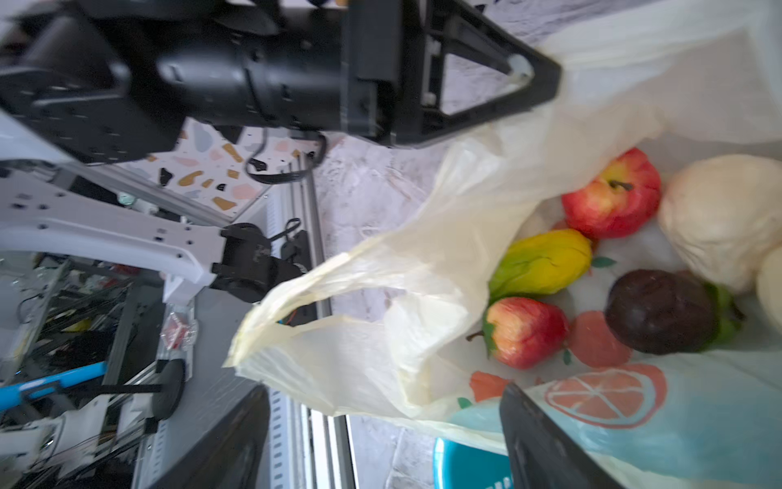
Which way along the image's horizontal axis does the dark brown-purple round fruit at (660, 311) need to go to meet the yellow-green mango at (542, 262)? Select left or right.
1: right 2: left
2: left
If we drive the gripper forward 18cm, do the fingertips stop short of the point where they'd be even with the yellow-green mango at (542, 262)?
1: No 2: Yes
1: No
